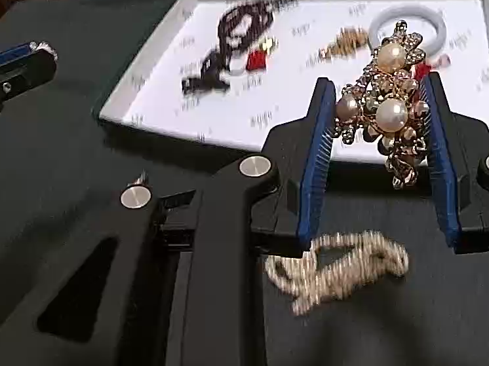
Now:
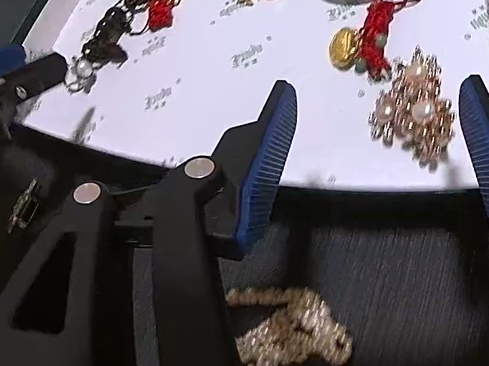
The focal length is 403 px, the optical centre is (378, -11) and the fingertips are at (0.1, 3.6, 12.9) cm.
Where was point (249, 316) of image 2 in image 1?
[335, 253]
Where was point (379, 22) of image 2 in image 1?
[422, 77]
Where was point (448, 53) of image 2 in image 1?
[463, 99]
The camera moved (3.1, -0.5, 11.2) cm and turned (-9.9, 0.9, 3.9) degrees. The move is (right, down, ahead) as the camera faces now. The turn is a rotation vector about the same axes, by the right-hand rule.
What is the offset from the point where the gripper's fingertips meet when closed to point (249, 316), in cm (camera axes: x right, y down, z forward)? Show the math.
In image 1: (335, 253)
Lens distortion: too large to triangulate
Depth by eye ~ 11.2 cm
Right of the camera ~ -5.1 cm
Down from the camera ~ 12.8 cm
From the fingertips = (right, down, depth) - fingertips = (-5.1, 12.8, 11.2) - (0.1, 3.6, 12.9) = (-5.2, 9.2, -1.7) cm
Is that point where the fingertips would close? no
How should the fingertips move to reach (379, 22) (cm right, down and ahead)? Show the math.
In image 1: (422, 77)
Lens distortion: small
Without the rotation = (422, 77) rotated by (9.9, -0.9, -3.9) degrees = (418, 3)
Shift in x = 418 - 379 = 39 px
Pixels from centre = 418 - 378 = 40 px
Depth = (focal length * move right - pixels from centre * move ahead) / shift = (403 * 3.1 - 40 * 11.2) / 39 = (1249.3 - 448) / 39 = 801.3 / 39 = 20.5 cm
Right of the camera = (x - centre x) * depth / focal length = (379 - 378) * 20.5 / 403 = 0.1 cm
Down from the camera = (y - centre y) * depth / focal length = (22 - (-11)) * 20.5 / 403 = 1.7 cm
From the fingertips = (right, down, depth) - fingertips = (0.1, 1.7, 20.5) - (0.1, 3.6, 12.9) = (0.0, -1.9, 7.6) cm
Is that point where the fingertips would close? no
